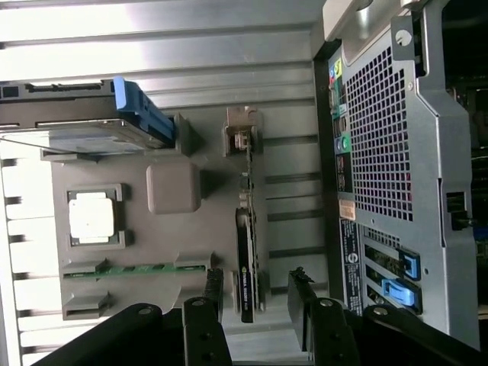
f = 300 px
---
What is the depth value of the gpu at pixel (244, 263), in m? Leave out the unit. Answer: 0.239
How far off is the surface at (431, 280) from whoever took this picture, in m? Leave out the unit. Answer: 0.165
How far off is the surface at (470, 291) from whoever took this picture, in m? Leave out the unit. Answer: 0.154
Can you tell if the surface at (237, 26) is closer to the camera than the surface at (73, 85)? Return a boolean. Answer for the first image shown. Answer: false
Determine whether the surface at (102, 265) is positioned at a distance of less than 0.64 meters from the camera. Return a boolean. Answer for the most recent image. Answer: true
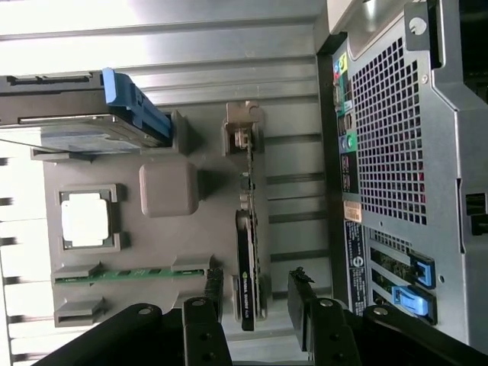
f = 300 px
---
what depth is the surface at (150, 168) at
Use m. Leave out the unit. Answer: 0.158
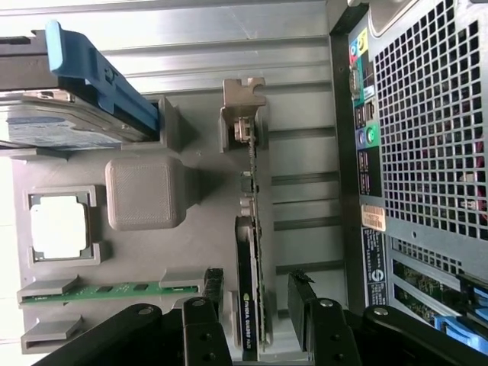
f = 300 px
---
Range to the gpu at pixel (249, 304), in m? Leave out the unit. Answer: 0.185
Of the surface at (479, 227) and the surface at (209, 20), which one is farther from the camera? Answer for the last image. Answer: surface at (209, 20)
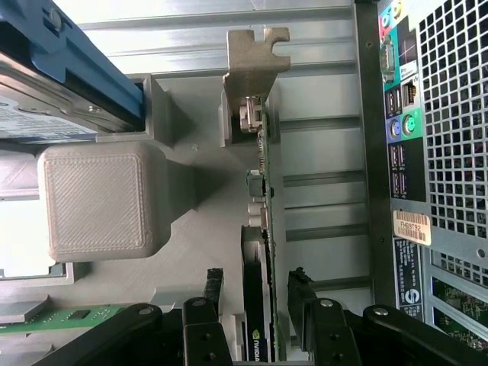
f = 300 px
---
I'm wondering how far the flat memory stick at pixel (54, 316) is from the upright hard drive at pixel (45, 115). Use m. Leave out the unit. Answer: 0.142
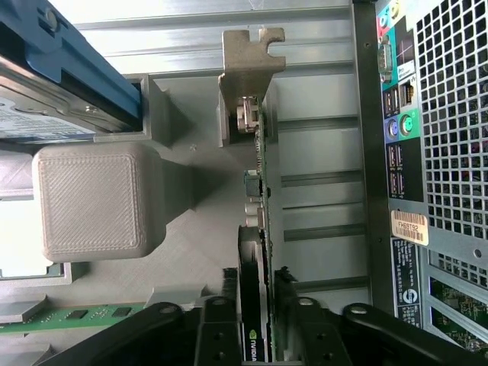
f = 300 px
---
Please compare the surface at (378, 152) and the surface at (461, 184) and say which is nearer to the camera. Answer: surface at (461, 184)
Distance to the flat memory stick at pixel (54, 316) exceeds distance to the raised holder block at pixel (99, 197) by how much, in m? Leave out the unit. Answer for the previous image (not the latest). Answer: 0.124
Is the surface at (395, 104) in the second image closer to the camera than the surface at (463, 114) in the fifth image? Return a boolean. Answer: false
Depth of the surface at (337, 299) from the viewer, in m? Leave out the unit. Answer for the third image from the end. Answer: 0.265
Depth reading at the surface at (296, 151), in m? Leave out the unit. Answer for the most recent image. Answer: 0.219
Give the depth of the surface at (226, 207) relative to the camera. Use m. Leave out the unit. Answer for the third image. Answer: 0.259
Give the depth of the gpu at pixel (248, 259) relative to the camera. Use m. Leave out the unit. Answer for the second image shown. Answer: 0.225
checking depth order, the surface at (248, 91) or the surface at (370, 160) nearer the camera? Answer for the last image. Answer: surface at (248, 91)
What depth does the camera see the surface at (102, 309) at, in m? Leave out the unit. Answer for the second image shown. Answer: 0.294
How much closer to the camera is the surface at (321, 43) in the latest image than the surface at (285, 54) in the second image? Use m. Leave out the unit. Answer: 0.085
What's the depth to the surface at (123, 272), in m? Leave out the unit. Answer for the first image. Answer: 0.286
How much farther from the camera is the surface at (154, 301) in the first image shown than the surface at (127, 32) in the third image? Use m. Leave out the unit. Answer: 0.053
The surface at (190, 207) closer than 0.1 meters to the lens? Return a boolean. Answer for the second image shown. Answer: false
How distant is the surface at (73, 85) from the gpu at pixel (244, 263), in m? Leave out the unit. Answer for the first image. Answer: 0.167
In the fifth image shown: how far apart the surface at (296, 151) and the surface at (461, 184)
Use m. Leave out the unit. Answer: 0.105
